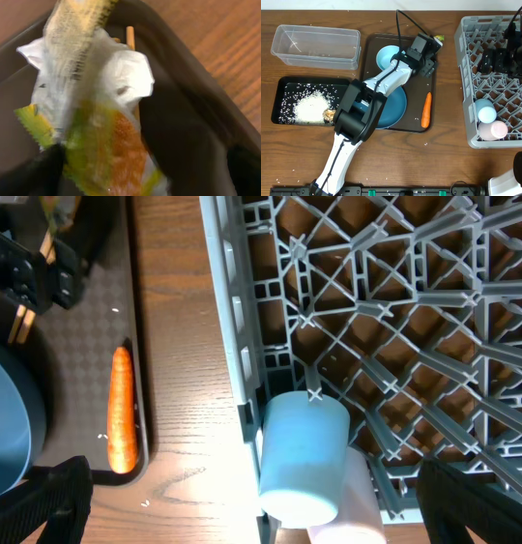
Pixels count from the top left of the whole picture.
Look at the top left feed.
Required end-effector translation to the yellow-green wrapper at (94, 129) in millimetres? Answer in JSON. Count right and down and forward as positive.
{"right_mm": -20, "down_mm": -18, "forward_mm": -4}

